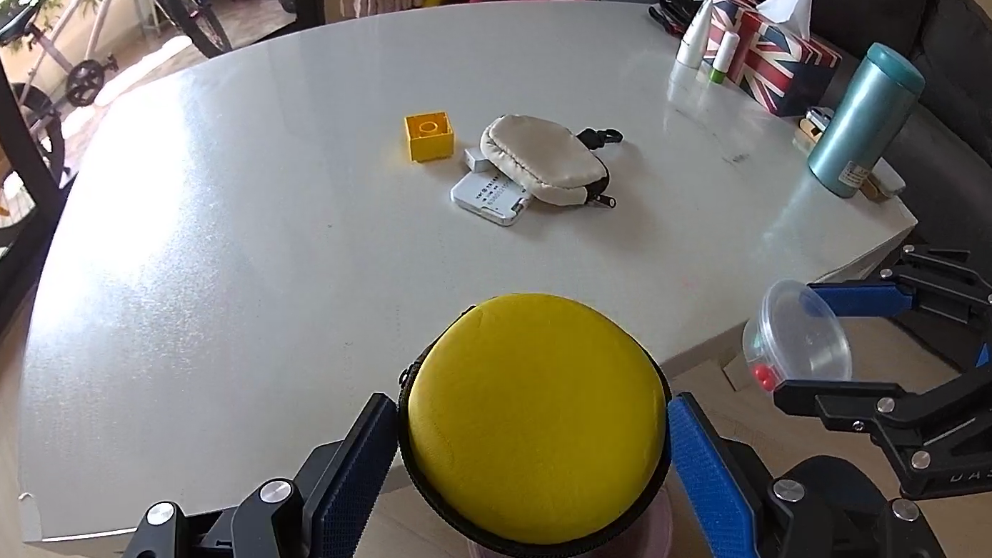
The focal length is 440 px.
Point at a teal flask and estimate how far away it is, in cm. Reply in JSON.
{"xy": [863, 121], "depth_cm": 30.0}
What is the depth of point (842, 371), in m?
0.171
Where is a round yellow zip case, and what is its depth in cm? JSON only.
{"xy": [535, 421], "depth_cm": 10.7}
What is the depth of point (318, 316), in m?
0.223
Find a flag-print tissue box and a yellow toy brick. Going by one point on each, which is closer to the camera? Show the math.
Flag-print tissue box: pixel (770, 58), depth ≈ 40.6 cm
Yellow toy brick: pixel (427, 136), depth ≈ 28.5 cm
Depths: 28.5 < 40.6
Closer: yellow toy brick
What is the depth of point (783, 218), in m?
0.325
